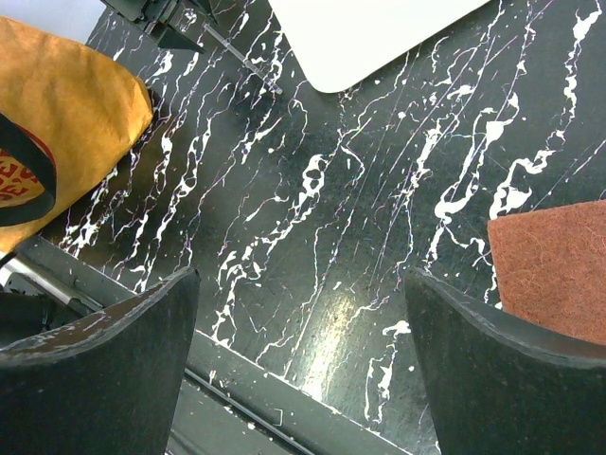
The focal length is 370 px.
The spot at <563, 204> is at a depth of twenty-six centimetres.
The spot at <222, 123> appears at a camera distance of forty-three centimetres.
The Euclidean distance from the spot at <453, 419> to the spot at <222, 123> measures forty centimetres.
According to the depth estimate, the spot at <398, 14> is thirty-seven centimetres from the camera.
